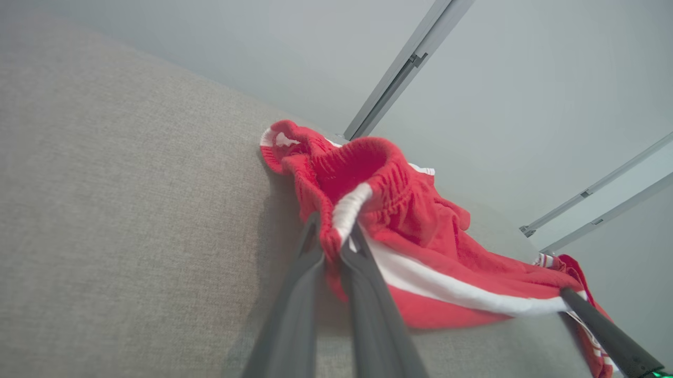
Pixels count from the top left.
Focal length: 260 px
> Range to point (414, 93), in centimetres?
Approximately 63.3 centimetres.
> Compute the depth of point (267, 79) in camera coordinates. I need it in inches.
Roughly 21.2 inches.
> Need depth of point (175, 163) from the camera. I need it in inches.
The camera is 6.9 inches from point (175, 163).
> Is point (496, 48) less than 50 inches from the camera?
yes
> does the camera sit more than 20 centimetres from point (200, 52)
yes
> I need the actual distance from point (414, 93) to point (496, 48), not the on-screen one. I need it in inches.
Just about 8.0 inches.
